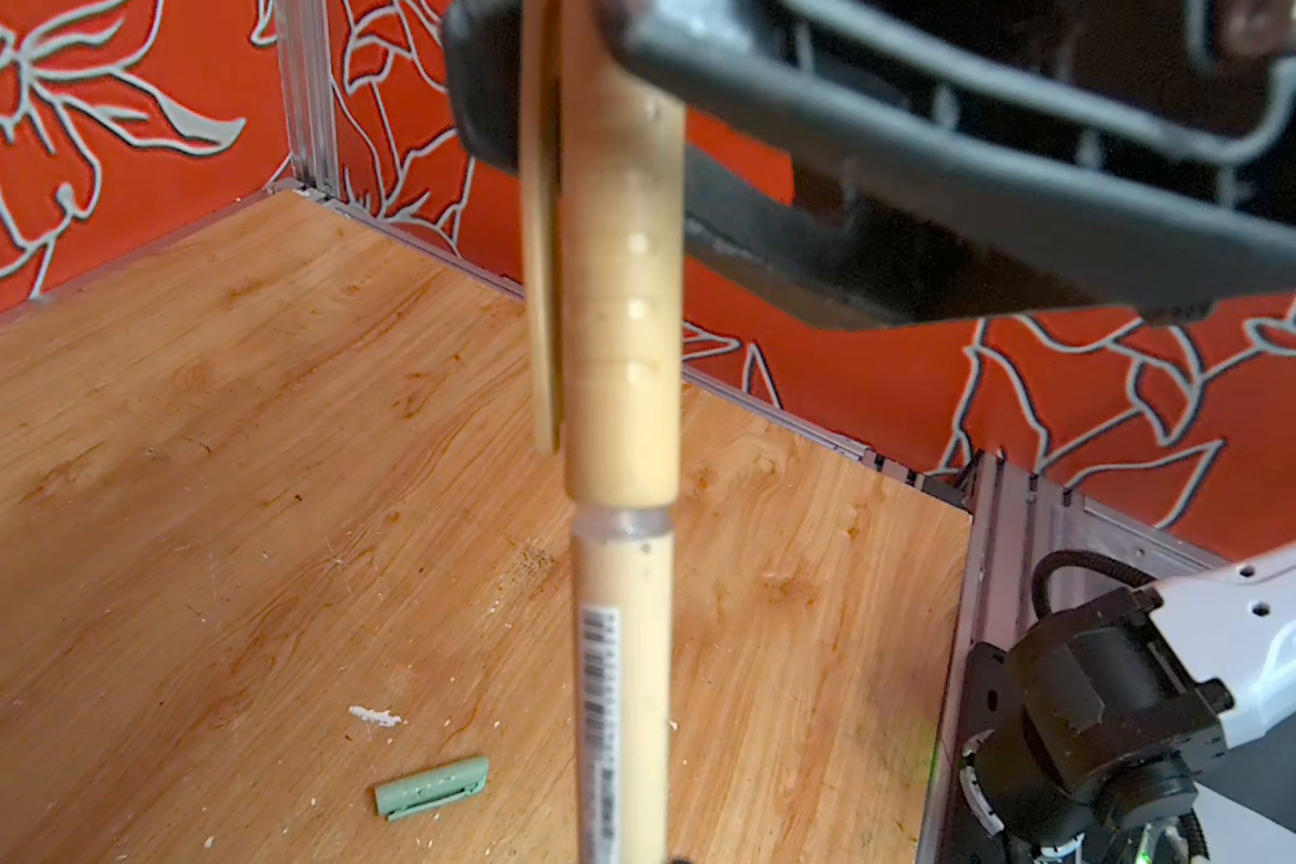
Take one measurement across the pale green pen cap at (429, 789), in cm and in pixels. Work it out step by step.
Actual size: about 5.8 cm
Edge pixels: (375, 806), (488, 771)
Apparent size = sqrt((488 - 375)^2 + (806 - 771)^2) = 118 px
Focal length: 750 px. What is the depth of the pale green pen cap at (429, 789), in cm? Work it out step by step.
Depth = focal length * actual size / apparent size = 750 * 5.8 / 118 = 36.9 cm
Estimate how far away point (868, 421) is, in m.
0.706
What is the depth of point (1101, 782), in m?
0.342
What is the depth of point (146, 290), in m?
0.609
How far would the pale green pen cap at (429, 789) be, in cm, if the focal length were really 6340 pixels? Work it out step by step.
Depth = focal length * actual size / apparent size = 6340 * 5.8 / 118 = 311.6 cm
